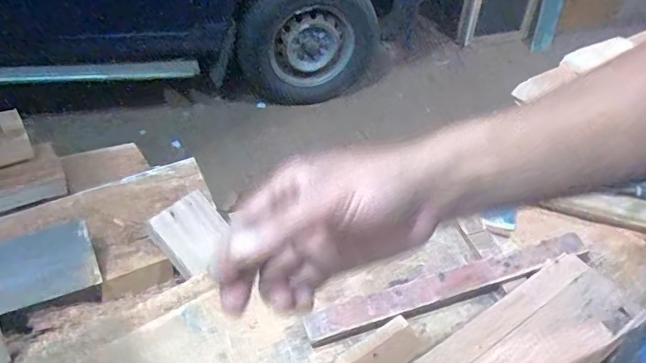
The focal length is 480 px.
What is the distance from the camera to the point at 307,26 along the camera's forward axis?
2034 mm

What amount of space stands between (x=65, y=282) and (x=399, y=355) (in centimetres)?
48.3

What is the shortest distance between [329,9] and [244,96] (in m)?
0.54

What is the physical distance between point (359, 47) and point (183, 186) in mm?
1611

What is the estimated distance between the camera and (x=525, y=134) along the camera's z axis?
1.031 ft

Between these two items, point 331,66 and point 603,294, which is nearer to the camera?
point 603,294

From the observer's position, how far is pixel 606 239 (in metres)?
0.69

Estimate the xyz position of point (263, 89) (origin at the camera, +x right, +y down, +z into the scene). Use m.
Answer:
(-0.264, -0.416, 2.139)

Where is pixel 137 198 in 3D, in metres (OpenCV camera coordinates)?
(-0.320, 0.029, 0.835)

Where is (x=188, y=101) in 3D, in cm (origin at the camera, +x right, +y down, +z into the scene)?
(-59.9, -36.1, 213.4)

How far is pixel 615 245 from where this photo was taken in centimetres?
68.2

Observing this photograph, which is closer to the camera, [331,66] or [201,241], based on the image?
[201,241]

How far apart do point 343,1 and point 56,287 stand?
67.63 inches

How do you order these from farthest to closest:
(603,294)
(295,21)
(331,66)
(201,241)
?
(331,66)
(295,21)
(201,241)
(603,294)

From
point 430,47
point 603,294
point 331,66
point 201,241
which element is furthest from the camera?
point 430,47

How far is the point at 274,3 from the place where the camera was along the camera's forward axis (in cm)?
184.3

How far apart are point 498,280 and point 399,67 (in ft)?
6.98

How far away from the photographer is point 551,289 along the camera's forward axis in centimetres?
57.3

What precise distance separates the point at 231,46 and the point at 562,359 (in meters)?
1.75

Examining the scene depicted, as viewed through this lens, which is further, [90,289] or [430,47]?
[430,47]

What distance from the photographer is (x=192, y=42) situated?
1.87 meters

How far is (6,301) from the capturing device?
67.3cm

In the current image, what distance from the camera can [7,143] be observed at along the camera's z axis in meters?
0.81
